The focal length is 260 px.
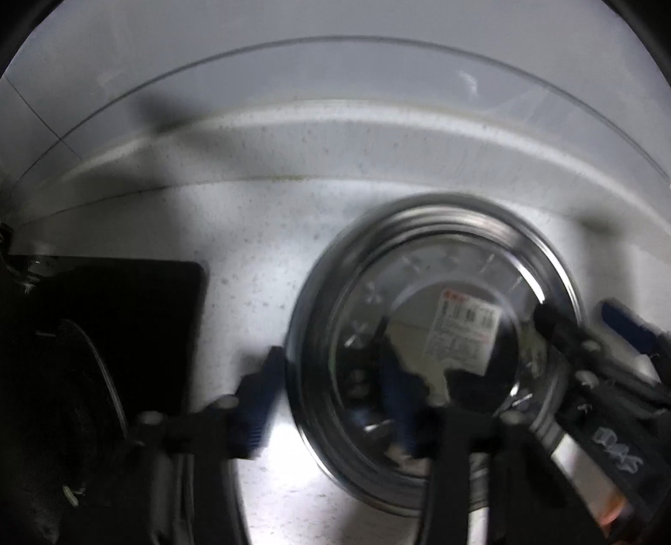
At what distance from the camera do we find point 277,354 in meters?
0.107

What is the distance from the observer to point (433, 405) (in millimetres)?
72

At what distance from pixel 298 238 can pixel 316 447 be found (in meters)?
0.105

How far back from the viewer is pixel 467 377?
0.116m

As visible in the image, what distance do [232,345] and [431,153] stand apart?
0.151m

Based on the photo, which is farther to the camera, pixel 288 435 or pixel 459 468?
pixel 288 435

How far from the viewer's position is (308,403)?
10.1cm

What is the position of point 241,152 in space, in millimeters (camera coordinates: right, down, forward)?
(-58, -75, 145)

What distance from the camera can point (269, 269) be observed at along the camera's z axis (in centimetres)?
13.8

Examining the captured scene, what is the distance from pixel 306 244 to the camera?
5.57 inches

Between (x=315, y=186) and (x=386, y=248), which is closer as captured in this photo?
(x=386, y=248)

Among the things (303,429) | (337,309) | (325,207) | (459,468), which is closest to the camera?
(459,468)

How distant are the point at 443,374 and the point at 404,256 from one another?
0.205 ft

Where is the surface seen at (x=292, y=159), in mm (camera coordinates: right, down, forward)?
(-26, -69, 150)

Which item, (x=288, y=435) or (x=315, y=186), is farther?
(x=315, y=186)

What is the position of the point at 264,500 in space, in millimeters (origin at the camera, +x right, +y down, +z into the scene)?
(-37, 117, 95)

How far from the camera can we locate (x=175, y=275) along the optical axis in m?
0.138

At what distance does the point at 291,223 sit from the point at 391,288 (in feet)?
0.220

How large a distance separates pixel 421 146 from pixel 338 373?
12.5 centimetres

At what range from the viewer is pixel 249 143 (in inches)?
5.47

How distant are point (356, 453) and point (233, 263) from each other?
0.385ft

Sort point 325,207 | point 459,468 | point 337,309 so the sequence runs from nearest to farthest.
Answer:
point 459,468 < point 337,309 < point 325,207

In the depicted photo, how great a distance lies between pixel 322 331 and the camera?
0.379ft
